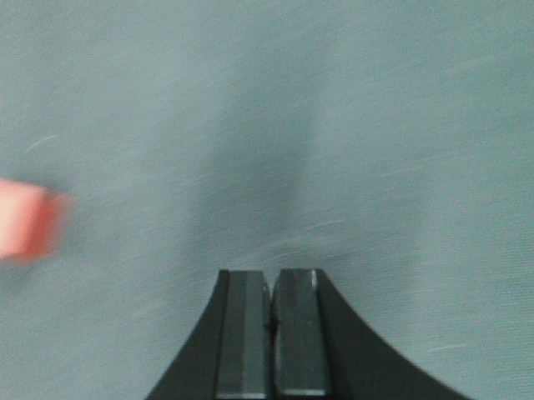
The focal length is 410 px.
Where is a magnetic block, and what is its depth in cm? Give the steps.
Location: (34, 212)
Endpoints: (25, 262), (36, 186)
Size in pixels = √((36 − 25)² + (262 − 186)²) = 77 px
Real size ≈ 4.6 cm
Depth = focal length × real size / size in pixels = 410 × 4.6 / 77 = 24.5 cm
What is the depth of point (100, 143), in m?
0.260
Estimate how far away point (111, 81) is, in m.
0.272
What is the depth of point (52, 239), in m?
0.244
